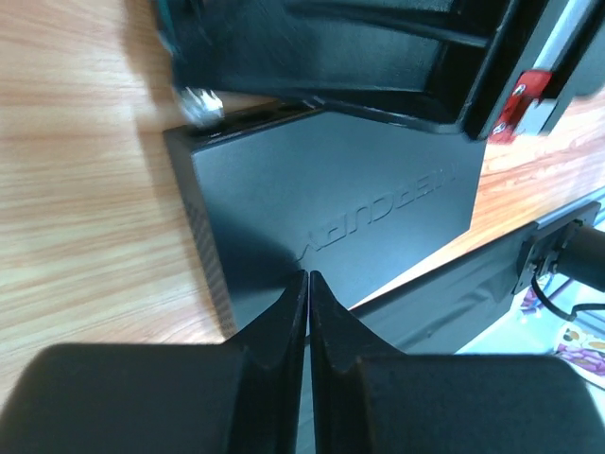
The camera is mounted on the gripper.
What distance is the spot at column 285, row 323 from the camera at?
A: 18.5 cm
B: 9.1 cm
Answer:
B
distance the switch seen at column 331, row 199 and the spot at column 514, row 185
A: 23.3 cm
B: 44.7 cm
Answer:
A
Now determine: the spot at column 290, row 248 or the spot at column 514, row 185, which is farther from the camera?
A: the spot at column 290, row 248
B: the spot at column 514, row 185
Answer:
B
